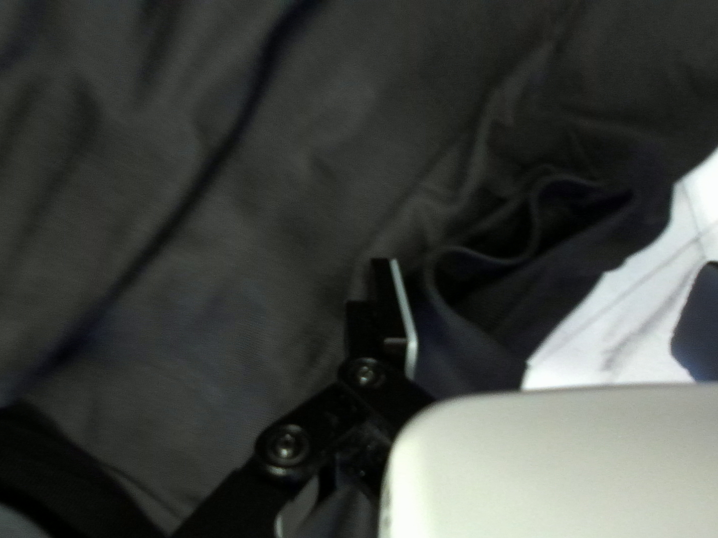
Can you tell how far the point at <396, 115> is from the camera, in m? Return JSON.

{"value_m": 0.171}

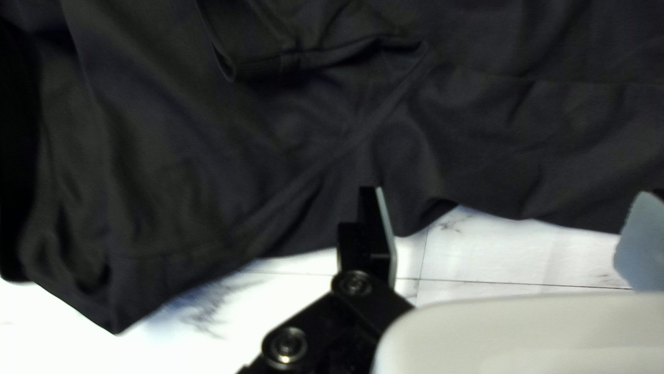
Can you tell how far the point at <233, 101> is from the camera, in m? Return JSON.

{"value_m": 0.256}

